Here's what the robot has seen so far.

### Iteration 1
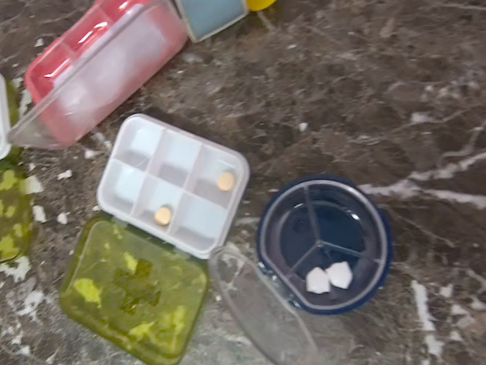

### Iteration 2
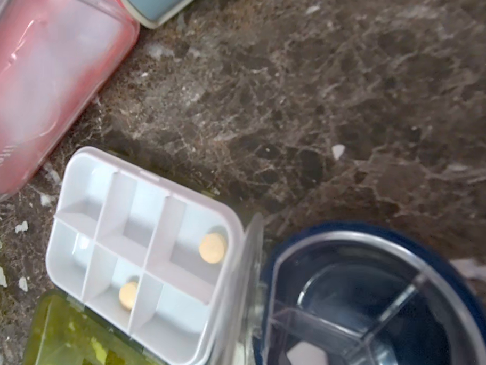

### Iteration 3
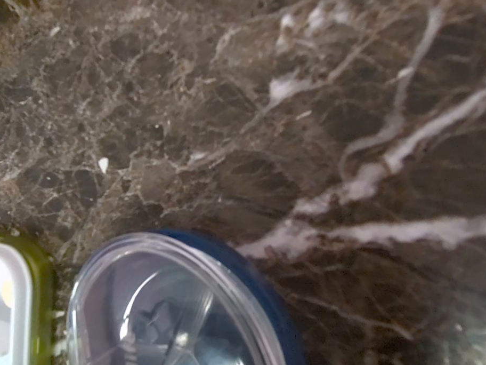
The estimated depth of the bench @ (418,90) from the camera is 9.7 centimeters.
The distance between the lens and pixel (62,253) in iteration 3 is 13.1 centimeters.
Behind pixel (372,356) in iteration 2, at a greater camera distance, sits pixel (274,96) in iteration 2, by 2.6 centimeters.
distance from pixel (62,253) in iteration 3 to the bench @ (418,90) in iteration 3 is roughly 12.7 centimeters
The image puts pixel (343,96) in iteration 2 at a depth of 13.6 centimeters.
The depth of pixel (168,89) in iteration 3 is 11.6 centimeters.
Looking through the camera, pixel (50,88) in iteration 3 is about 12.9 centimeters away.
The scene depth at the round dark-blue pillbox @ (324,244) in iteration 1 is 21.3 centimeters.
